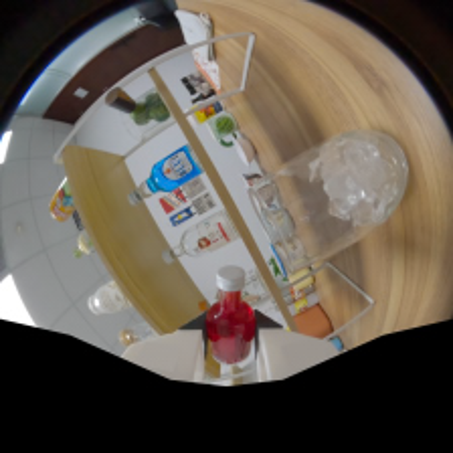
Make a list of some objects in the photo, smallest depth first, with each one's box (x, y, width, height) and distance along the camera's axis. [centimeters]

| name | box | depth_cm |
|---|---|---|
| clear pitcher with ice | [249, 129, 160, 144] | 8.0 |
| blue liquid bottle | [127, 146, 77, 58] | 17.4 |
| clear glass bottle | [162, 210, 77, 53] | 19.2 |
| clear glass bottle | [87, 281, 44, 34] | 21.4 |

